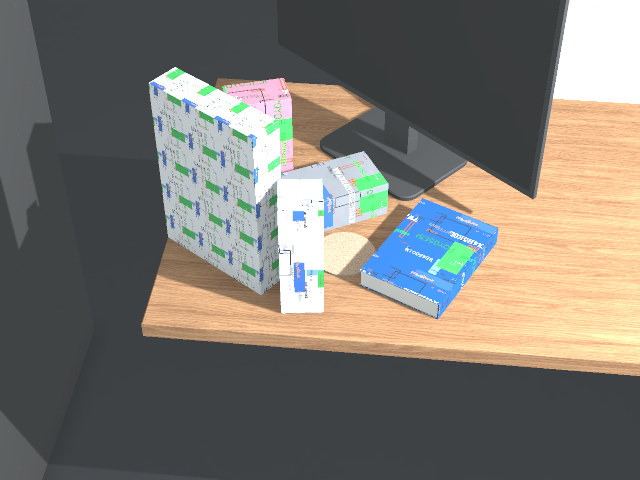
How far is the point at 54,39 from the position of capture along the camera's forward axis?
11.748ft

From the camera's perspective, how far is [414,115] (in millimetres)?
1830

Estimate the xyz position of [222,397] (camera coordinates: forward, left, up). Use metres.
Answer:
(2.495, 0.218, -0.352)

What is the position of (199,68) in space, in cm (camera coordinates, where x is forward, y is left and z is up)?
(345.7, 37.3, 53.1)

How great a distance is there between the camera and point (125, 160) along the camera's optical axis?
312.1 cm

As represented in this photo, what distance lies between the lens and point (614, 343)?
5.268 ft

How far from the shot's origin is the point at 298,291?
5.317ft

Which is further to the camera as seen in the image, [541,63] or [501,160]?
[501,160]

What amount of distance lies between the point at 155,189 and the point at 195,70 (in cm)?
57.5

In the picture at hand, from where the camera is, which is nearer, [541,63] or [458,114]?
[541,63]

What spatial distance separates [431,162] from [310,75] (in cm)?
159.0

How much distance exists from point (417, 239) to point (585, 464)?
0.89m

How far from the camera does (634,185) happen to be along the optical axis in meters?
1.87

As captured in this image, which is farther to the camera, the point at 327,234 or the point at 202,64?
the point at 202,64

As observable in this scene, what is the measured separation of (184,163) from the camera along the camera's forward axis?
1624 millimetres

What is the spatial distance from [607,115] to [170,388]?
3.736ft

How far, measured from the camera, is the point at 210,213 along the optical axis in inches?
64.96
